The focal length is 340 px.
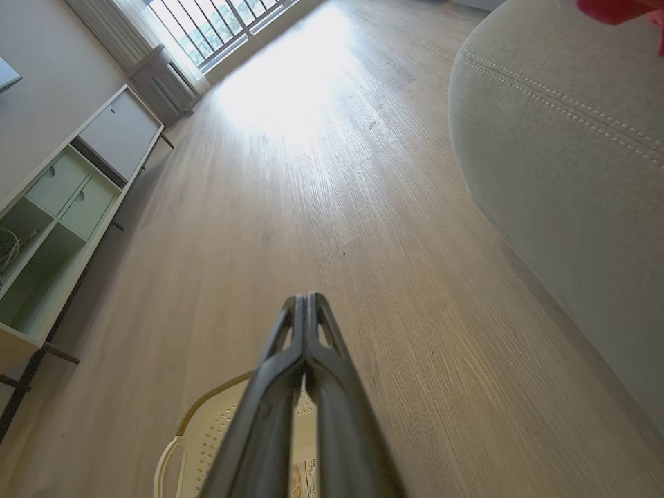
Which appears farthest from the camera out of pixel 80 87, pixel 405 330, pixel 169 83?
pixel 169 83

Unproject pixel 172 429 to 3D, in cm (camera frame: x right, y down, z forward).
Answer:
(-35.8, 40.9, 74.0)

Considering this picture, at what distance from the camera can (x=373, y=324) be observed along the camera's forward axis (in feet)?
2.142

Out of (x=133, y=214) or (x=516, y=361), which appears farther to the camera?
(x=133, y=214)

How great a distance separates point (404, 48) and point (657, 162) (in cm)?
143.5

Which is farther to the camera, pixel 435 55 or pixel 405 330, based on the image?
pixel 435 55

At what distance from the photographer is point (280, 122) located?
5.397 feet

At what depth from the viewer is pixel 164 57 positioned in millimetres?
2809

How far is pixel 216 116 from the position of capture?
8.057 ft

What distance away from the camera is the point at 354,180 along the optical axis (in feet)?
3.258

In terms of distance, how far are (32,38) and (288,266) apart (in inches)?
106.09

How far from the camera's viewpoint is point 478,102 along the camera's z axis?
0.361 metres

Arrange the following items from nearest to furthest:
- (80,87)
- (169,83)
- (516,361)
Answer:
(516,361), (80,87), (169,83)

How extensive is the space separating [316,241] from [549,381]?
578 millimetres

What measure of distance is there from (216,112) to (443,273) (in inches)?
96.22

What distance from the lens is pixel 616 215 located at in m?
0.227

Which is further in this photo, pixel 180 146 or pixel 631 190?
pixel 180 146

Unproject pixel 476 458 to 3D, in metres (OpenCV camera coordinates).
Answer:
(0.182, 0.267, 0.448)

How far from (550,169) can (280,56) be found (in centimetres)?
276.8

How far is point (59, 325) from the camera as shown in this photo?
1.517 metres

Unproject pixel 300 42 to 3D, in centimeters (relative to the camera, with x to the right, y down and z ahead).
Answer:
(-23.4, -153.8, 252.5)

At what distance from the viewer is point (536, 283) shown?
0.551 meters

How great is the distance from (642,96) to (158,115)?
358.9cm
